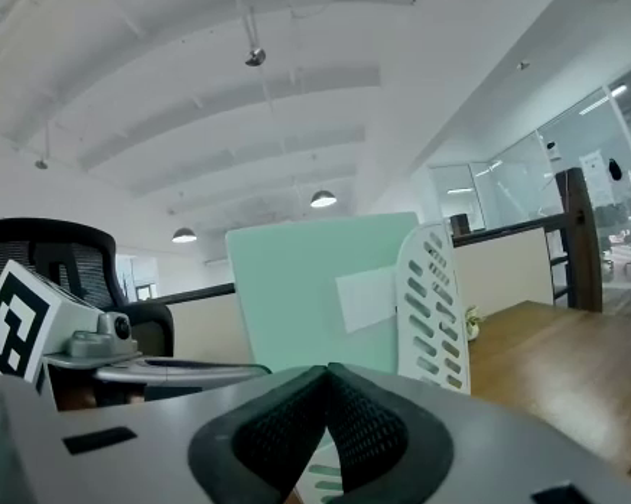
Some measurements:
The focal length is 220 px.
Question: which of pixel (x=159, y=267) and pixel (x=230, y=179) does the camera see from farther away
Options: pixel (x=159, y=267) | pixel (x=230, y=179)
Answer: pixel (x=159, y=267)

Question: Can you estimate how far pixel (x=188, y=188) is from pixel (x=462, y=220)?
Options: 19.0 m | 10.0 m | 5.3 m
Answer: 5.3 m

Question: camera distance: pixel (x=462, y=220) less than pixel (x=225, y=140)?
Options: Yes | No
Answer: Yes

